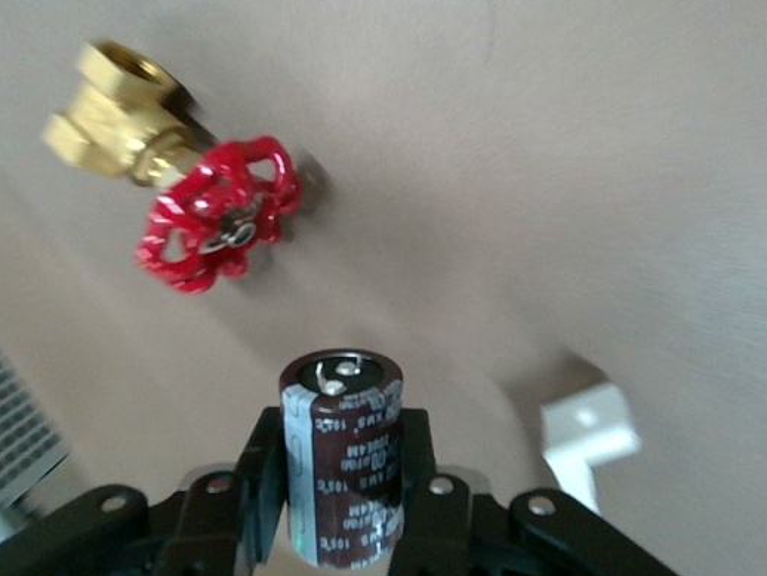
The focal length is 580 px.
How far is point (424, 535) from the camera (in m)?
0.096
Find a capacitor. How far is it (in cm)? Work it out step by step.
Location: (341, 446)
Endpoints: (286, 459), (400, 459)
Span in the image = 400 - 286 = 114 px
Physical span: about 2.7 cm
Depth = focal length * physical span / span in the image = 580 * 2.7 / 114 = 13.7 cm
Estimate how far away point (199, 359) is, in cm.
20.8
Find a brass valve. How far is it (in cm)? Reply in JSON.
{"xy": [219, 216], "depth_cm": 15.0}
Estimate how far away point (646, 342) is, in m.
0.178
